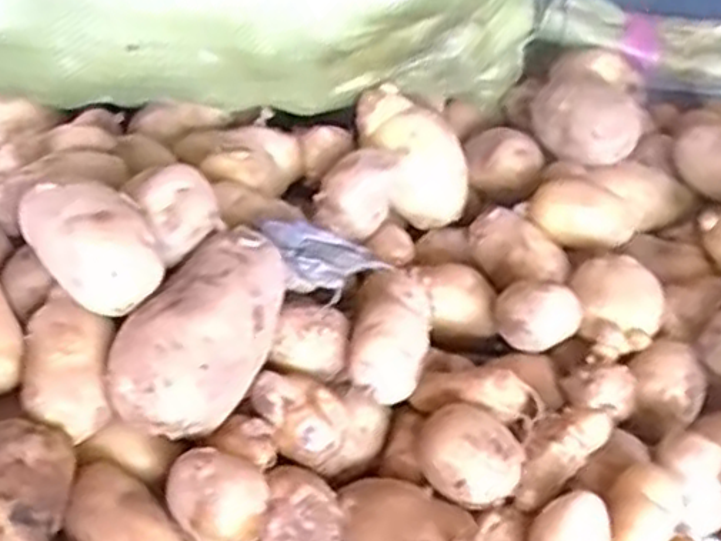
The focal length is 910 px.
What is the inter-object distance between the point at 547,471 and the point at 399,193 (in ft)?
0.820

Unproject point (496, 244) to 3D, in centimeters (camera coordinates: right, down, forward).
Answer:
(10.1, -1.9, 68.0)

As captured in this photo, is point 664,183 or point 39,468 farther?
point 664,183

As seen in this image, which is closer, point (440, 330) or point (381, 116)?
point (440, 330)

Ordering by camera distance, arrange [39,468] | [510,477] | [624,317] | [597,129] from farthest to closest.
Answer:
[597,129] → [624,317] → [510,477] → [39,468]

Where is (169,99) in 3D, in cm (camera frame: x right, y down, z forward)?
(-14.6, -13.1, 69.3)

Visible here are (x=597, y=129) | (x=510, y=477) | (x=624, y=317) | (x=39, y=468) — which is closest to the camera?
(x=39, y=468)

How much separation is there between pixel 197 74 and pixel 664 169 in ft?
1.274

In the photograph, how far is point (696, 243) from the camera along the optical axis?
2.300 feet

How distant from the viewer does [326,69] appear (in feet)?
2.129

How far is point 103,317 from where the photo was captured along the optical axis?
50.7 cm

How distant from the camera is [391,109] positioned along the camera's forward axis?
2.315 ft

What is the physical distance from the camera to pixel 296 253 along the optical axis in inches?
22.06

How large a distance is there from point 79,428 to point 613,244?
1.345 ft

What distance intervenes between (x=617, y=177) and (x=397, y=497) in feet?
1.155

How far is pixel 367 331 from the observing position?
21.25 inches

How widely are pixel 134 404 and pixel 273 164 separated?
0.893 ft

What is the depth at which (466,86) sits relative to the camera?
30.00 inches

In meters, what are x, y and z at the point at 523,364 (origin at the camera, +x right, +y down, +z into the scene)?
(0.110, 0.064, 0.618)

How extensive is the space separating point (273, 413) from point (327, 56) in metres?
0.255

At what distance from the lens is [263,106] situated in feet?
2.321

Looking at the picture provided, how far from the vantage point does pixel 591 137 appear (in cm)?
70.3

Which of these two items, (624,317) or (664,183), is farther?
(664,183)
